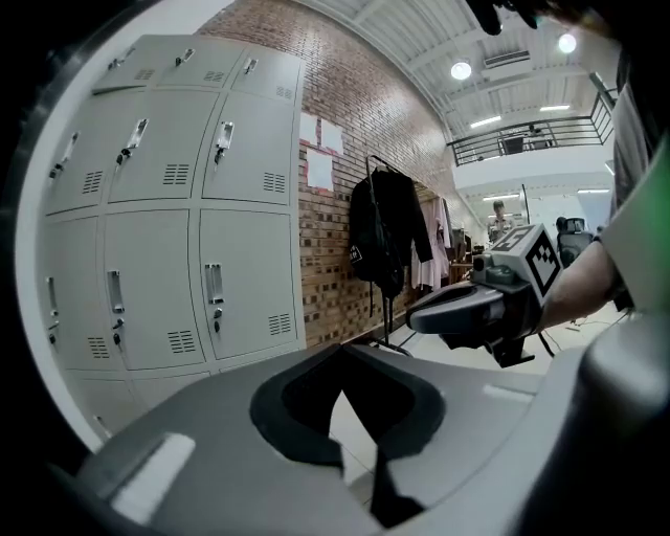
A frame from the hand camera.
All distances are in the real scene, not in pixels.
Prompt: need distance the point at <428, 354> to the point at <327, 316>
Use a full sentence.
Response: The distance from the point at <428, 354> to the point at <327, 316> is 88.8 centimeters.

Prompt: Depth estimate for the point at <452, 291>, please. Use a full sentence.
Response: The range from the camera to the point at <452, 291> is 17.5 centimeters.

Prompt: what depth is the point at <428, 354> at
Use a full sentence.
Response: The estimated depth of the point at <428, 354> from the camera is 108.3 centimeters.

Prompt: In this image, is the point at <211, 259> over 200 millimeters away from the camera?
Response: Yes.

